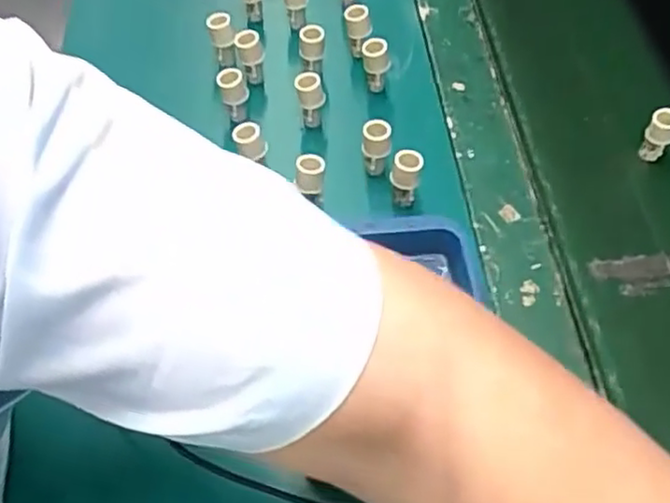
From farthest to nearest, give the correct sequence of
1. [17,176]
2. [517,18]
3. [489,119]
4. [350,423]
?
[517,18] > [489,119] > [350,423] > [17,176]

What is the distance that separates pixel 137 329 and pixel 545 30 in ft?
2.876

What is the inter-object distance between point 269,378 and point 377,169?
0.314 metres

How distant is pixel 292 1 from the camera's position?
1.830 feet

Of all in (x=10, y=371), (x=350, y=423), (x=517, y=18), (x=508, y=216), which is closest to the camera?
(x=10, y=371)

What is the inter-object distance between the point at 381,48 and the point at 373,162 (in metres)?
0.092

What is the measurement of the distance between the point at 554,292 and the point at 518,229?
52 millimetres

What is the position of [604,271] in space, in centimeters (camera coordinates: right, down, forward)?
(18.4, 1.4, 46.5)

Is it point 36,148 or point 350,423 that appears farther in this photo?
point 350,423

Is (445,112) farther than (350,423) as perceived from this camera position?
Yes

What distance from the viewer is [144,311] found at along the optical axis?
186 mm

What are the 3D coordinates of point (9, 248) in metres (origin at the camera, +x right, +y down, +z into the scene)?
(-0.082, -0.001, 0.171)

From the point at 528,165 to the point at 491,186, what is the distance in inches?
1.73

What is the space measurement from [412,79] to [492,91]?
65 millimetres

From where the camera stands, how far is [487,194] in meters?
0.487

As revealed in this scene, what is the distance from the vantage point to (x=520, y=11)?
2.986ft

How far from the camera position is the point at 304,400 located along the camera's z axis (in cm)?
20.6

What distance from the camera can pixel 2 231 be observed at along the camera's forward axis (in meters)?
0.170

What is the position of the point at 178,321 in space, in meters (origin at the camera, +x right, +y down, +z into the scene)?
(-0.044, 0.020, 0.193)

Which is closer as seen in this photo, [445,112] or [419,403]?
[419,403]

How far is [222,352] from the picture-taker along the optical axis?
0.198m

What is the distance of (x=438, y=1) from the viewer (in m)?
0.600

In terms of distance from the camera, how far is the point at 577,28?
0.920 metres
